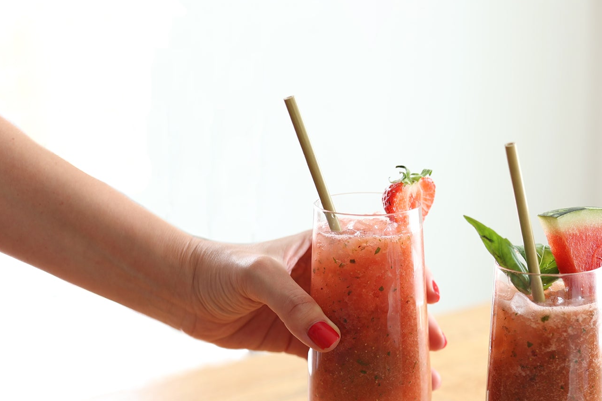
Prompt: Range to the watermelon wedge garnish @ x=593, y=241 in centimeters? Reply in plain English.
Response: The watermelon wedge garnish @ x=593, y=241 sits about 57.7 cm away.

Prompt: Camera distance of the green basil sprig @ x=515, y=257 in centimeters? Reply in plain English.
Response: Around 58.0 cm.

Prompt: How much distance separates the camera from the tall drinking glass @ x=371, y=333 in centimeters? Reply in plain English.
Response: About 64.9 cm.

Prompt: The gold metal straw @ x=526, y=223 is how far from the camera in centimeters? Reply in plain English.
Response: Depth: 56.0 cm.

